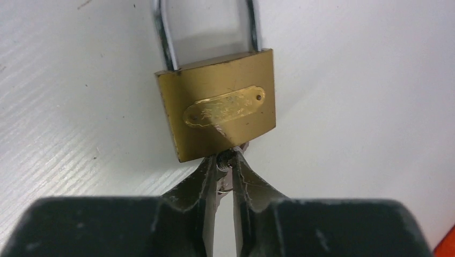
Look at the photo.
the shackle left-right relation to gripper = left
the shackle z-depth (cm) = 11.3
tool tip to the bigger brass padlock (cm) = 4.6
